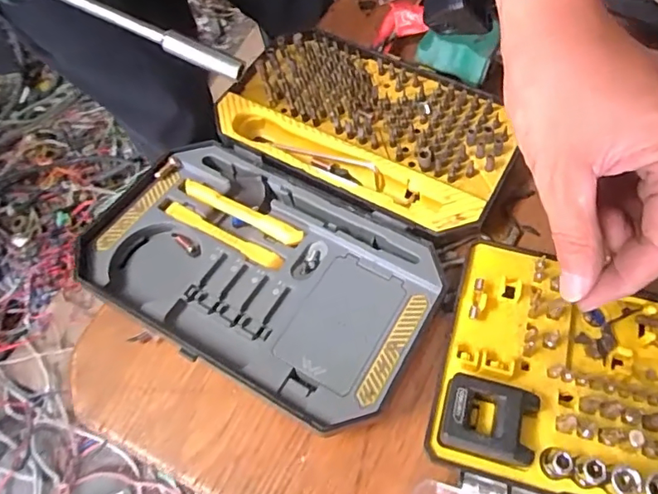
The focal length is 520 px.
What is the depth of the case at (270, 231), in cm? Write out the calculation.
Edges: (396, 60), (216, 369)
True size ≈ 20.8 cm
Size in the image = √((396 - 216)² + (369 - 60)²) = 358 px
Depth = focal length × true size / size in the image = 520 × 20.8 / 358 = 30.2 cm
